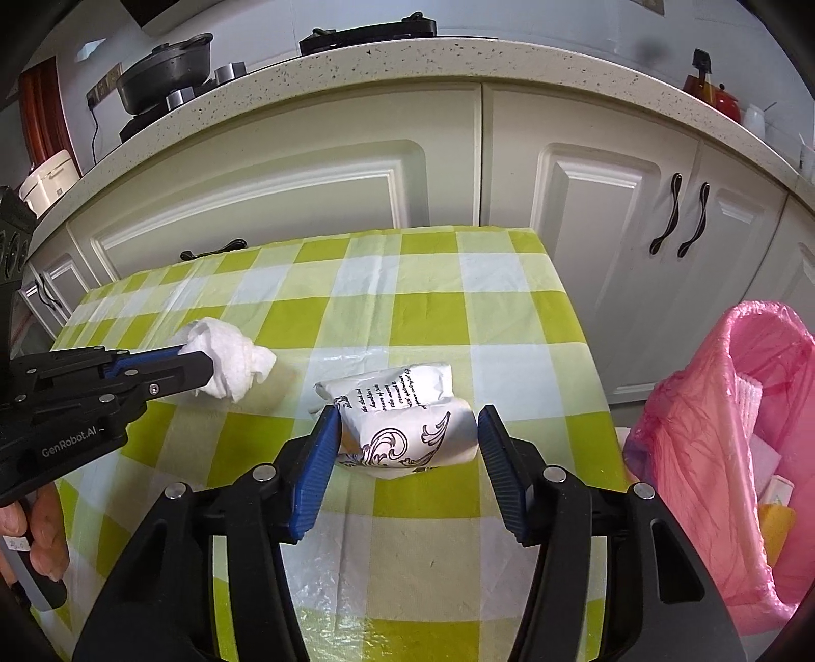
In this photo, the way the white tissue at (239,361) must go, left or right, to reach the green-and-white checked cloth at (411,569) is right.
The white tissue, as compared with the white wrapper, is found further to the left in the image.
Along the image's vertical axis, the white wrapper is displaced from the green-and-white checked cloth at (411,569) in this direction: up.
